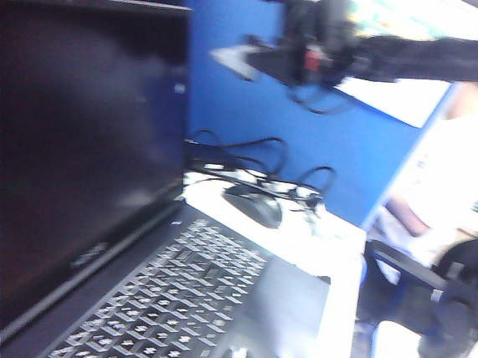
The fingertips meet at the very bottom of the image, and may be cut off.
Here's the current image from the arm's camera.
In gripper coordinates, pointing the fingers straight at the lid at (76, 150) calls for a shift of 0.152 metres left and 0.034 metres down.
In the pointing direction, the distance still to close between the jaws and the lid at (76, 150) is 0.222 metres.
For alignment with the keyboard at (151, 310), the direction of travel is left.
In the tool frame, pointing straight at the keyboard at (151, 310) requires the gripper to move down.
